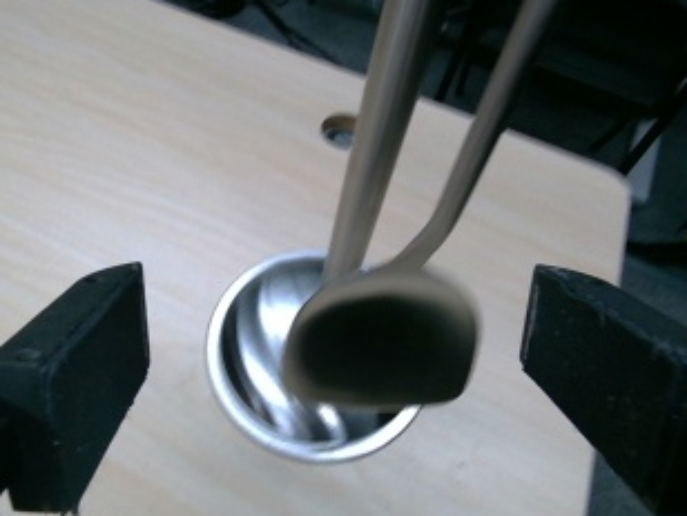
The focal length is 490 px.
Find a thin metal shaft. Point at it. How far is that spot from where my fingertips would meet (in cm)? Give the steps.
Where the fingertips would meet: at (331, 287), depth ≈ 11.2 cm
Thin metal shaft: at (398, 81), depth ≈ 14.9 cm
Forward = object depth - fingertip depth = 14.9 - 11.2 = 3.7 cm
Right of the fingertips ≈ 2.3 cm
Down from the fingertips ≈ -6.1 cm
Total distance = √(forward² + right² + down²) = √(3.7² + 2.3² + (-6.1)²) = 7.5 cm
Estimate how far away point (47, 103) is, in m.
0.44
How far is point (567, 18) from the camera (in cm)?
97.8
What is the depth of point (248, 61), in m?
0.50
